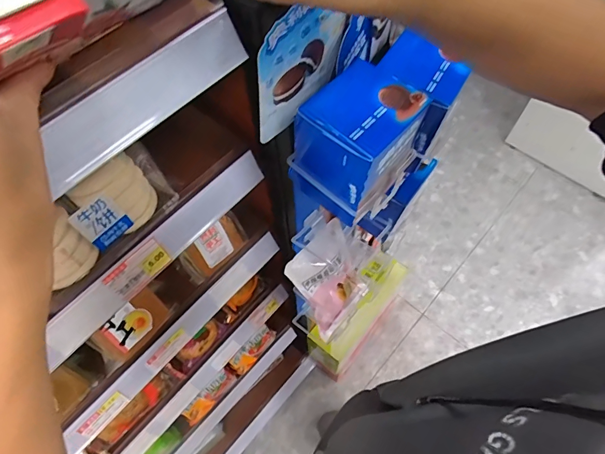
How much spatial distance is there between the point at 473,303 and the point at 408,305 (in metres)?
0.259

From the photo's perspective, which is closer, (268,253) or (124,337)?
(124,337)

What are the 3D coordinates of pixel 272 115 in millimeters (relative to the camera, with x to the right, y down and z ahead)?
(-26, -96, 345)

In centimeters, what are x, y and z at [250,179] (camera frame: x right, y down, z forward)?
(-6.2, -5.8, 48.8)

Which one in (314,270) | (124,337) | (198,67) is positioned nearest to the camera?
(198,67)

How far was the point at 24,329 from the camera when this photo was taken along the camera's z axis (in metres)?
0.202

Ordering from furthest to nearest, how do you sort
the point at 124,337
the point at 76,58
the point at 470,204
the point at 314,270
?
the point at 470,204 → the point at 314,270 → the point at 124,337 → the point at 76,58

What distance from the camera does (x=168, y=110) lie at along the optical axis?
36.7 centimetres

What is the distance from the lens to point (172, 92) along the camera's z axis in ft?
1.176

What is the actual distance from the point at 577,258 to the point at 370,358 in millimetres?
1078

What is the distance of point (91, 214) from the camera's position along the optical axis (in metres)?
0.353

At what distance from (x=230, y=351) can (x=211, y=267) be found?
0.951 ft

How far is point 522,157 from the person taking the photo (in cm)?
199.1

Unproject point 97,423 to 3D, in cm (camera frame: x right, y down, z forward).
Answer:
(-27.2, 25.9, 53.3)

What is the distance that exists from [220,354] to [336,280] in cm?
29.8

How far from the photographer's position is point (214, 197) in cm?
49.7

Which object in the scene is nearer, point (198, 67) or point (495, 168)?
point (198, 67)

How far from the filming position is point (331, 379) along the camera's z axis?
55.13 inches

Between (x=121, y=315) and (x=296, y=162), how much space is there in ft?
1.011

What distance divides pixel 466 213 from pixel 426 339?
615 millimetres

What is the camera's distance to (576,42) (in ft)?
0.933

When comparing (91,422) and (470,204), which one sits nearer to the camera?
(91,422)

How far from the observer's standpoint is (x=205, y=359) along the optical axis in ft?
2.521
